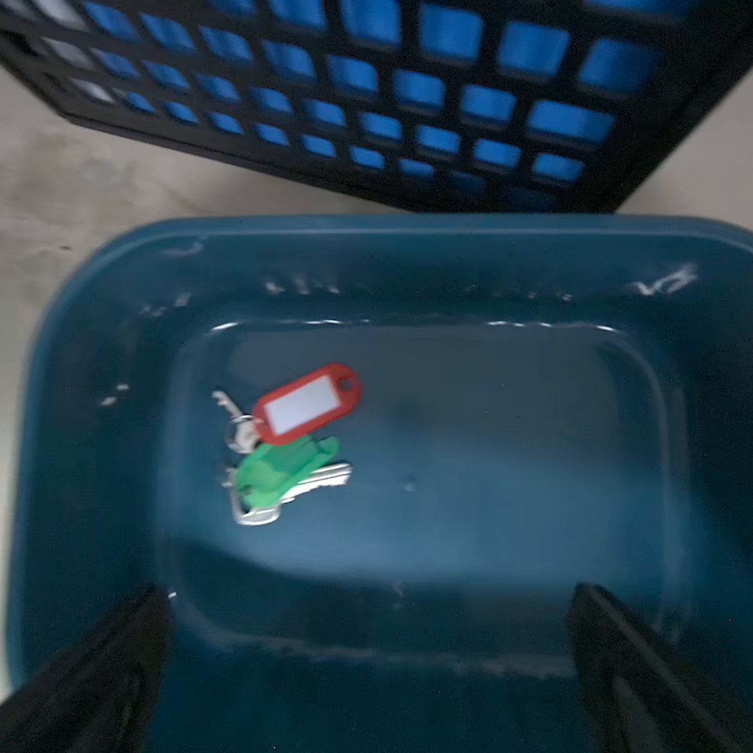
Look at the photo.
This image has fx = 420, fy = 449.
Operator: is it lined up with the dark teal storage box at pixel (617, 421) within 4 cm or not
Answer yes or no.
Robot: no
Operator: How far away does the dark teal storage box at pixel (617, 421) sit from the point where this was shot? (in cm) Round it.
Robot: 18 cm
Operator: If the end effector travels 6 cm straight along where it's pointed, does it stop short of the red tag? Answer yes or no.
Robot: yes
